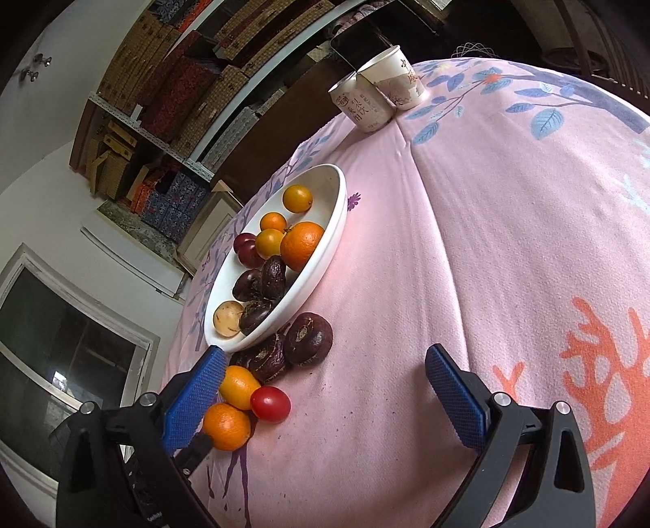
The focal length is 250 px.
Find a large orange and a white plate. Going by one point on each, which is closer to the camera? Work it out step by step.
Large orange: pixel (303, 237), depth ≈ 20.0 cm
White plate: pixel (326, 180), depth ≈ 28.7 cm
Comparison: 20.0 < 28.7
Closer: large orange
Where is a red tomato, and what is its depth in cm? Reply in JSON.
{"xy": [269, 404], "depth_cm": 15.8}
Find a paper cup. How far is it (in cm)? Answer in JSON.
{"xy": [353, 94], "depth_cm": 27.3}
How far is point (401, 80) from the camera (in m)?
0.237
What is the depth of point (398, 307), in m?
0.150
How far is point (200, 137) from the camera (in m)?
0.985
